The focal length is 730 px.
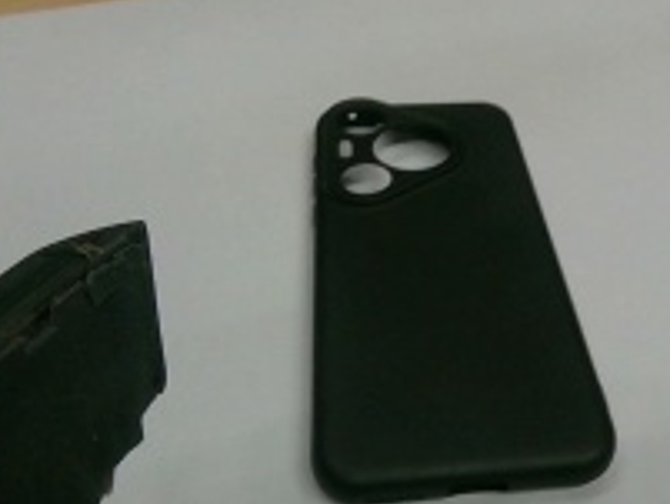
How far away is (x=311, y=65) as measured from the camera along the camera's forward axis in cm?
33.4

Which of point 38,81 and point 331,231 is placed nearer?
point 331,231

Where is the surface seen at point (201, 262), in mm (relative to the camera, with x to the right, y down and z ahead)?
(-42, 3, 247)

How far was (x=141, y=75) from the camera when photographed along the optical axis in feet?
1.092

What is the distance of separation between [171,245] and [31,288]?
0.177m

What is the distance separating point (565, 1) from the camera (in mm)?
373

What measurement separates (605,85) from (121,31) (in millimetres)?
230

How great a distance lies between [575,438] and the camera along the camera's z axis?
0.179 metres

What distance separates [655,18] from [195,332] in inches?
11.24

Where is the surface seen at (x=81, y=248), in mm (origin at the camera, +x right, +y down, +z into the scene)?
(-28, 0, 85)

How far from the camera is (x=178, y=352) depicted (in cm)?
22.1

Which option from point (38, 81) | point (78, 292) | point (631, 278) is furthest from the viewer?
point (38, 81)

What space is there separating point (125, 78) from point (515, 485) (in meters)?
0.245

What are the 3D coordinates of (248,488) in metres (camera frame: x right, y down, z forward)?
(-0.021, 0.059, 0.188)

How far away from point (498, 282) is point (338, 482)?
0.257ft

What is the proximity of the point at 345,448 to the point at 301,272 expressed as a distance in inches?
2.84

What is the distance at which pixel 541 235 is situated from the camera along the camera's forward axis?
0.233 metres

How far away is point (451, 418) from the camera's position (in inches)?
7.34

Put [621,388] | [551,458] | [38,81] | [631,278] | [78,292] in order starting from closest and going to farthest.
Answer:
[78,292] < [551,458] < [621,388] < [631,278] < [38,81]

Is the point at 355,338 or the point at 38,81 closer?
the point at 355,338

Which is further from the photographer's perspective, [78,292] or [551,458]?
[551,458]

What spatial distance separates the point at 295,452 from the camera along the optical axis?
0.637ft

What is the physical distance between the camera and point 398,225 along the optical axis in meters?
0.240
